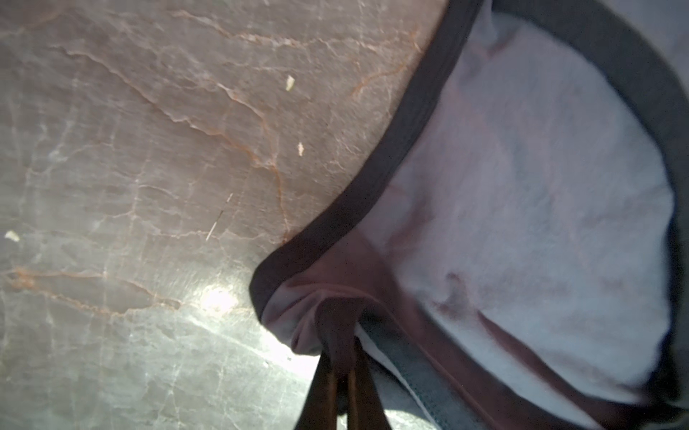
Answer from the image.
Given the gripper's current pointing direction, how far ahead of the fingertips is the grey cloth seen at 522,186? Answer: About 5.7 centimeters.
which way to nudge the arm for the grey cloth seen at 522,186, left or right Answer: Right.
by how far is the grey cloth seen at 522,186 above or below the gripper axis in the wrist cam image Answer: Up: 4.2 centimeters.
